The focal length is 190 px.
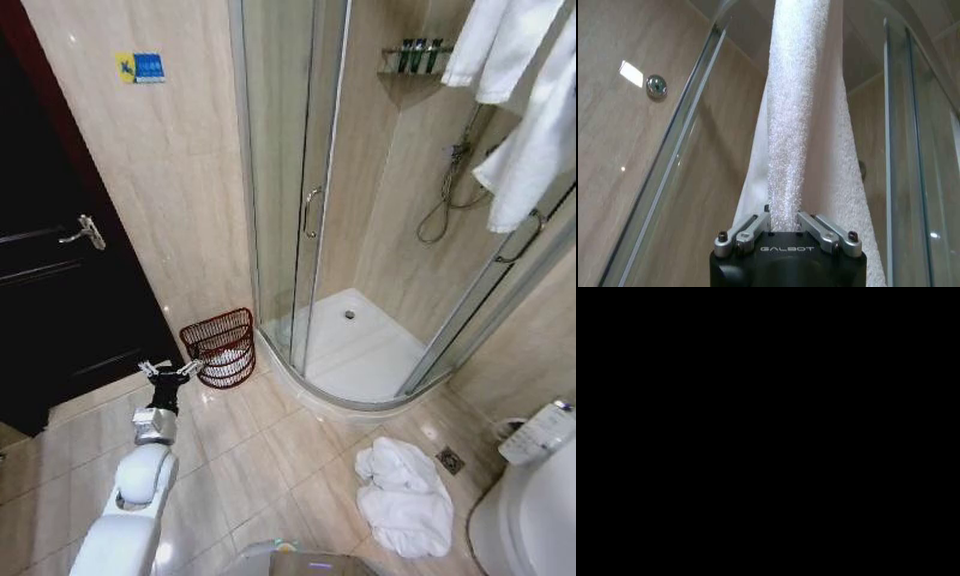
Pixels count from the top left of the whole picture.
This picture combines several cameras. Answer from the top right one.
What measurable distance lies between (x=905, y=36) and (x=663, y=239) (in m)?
1.043

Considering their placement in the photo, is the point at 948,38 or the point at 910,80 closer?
the point at 910,80

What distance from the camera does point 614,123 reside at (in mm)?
819

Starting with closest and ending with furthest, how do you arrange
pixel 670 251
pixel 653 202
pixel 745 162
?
pixel 653 202
pixel 670 251
pixel 745 162

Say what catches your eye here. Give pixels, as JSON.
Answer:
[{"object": "hanging white towel", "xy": [795, 120]}]

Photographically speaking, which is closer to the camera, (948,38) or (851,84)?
(948,38)

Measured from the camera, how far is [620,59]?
880 mm

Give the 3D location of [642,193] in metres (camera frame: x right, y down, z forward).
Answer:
(-0.326, 0.087, 0.486)

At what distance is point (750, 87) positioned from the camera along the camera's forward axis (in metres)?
1.183

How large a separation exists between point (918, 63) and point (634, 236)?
840 millimetres

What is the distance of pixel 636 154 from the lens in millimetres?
839

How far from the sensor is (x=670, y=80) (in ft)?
3.239

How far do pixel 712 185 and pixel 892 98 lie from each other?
801 mm

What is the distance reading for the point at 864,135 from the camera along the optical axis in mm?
1102

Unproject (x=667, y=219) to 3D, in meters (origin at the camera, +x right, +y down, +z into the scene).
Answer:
(-0.451, 0.233, 0.834)

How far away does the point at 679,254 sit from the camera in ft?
2.777

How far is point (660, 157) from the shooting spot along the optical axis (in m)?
0.512

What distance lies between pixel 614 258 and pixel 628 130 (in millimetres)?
541
